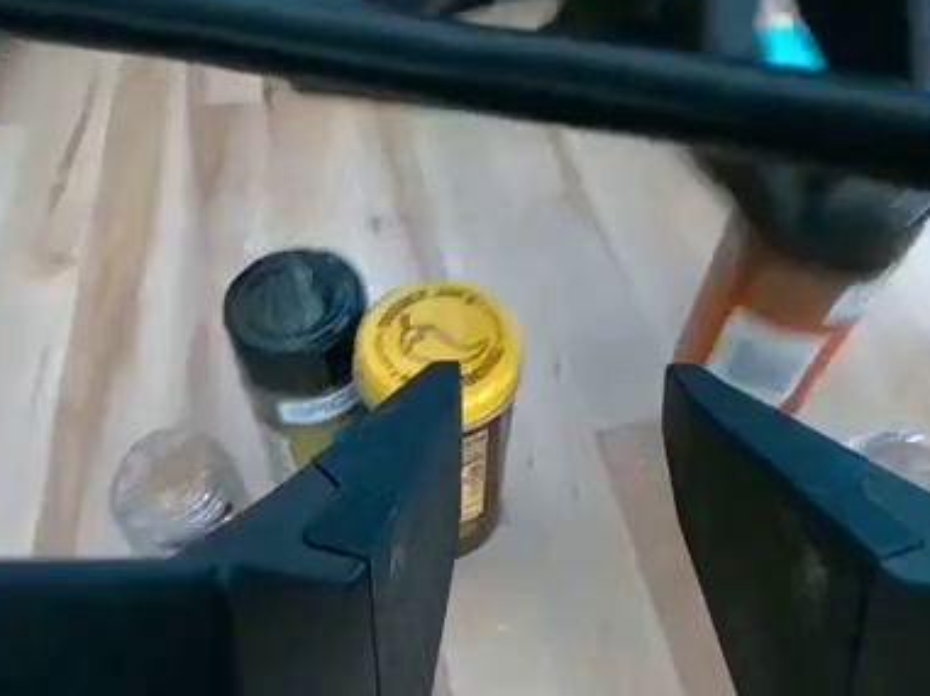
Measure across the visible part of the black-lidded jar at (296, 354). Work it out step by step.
Actual size ≈ 3.7 cm
Edge pixels: (245, 373), (355, 333)
Apparent size = sqrt((355 - 245)^2 + (373 - 333)^2) = 117 px
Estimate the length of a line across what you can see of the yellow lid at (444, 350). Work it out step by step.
Actual size ≈ 4.7 cm
Edge pixels: (360, 330), (517, 367)
Apparent size = sqrt((517 - 360)^2 + (367 - 330)^2) = 161 px
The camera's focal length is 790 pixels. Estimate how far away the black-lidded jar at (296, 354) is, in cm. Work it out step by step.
Depth = focal length * actual size / apparent size = 790 * 3.7 / 117 = 25.0 cm
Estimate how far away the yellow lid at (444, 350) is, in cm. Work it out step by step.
Depth = focal length * actual size / apparent size = 790 * 4.7 / 161 = 23.1 cm
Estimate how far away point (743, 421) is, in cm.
8.5
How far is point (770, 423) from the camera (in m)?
0.085
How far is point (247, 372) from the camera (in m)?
0.245
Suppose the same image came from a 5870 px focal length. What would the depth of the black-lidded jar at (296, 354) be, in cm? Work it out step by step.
Depth = focal length * actual size / apparent size = 5870 * 3.7 / 117 = 185.6 cm
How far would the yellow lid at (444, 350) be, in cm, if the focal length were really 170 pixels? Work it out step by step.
Depth = focal length * actual size / apparent size = 170 * 4.7 / 161 = 5.0 cm
